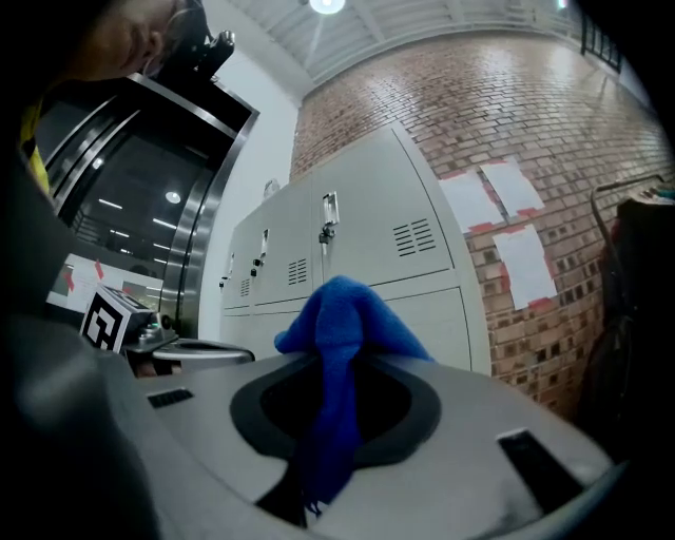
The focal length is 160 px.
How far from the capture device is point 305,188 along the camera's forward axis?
0.499 m

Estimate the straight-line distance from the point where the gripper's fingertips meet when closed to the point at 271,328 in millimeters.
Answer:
386

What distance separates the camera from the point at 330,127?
1332 mm

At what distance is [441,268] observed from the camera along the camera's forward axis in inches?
9.36

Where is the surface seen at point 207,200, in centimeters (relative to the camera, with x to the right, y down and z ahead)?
(-71.8, -36.3, 69.6)

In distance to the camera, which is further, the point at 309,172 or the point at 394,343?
the point at 309,172

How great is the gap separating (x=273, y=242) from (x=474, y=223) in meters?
0.809

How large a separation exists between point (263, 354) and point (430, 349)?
0.445m

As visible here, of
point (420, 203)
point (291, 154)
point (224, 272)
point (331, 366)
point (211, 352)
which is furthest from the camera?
point (291, 154)

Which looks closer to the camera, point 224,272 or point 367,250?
point 367,250

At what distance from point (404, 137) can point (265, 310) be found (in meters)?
0.631

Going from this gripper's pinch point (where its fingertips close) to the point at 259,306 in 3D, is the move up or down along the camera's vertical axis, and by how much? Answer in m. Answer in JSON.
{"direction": "down", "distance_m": 0.075}

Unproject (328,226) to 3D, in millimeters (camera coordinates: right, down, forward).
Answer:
(-23, -103, 396)

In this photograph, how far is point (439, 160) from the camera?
0.680 meters

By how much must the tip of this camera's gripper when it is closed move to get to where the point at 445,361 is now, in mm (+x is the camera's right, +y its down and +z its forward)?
(174, 94, 92)

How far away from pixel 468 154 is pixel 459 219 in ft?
1.370

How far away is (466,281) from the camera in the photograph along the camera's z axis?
0.211 meters

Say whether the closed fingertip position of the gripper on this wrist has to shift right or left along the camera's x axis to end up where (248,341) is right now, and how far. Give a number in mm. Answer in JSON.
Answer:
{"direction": "left", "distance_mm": 300}

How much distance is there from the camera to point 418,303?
0.245 meters

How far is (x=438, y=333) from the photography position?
216mm

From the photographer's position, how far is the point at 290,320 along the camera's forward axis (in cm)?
39.0

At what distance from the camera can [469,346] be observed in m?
0.185

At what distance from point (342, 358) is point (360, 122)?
1.675m

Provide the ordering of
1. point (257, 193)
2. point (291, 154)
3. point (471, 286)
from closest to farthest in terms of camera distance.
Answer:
1. point (471, 286)
2. point (257, 193)
3. point (291, 154)

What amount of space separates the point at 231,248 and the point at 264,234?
0.320 metres

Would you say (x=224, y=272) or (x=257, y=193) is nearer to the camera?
(x=224, y=272)

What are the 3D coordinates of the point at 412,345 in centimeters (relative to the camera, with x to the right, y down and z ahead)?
(4.7, 5.0, 8.9)
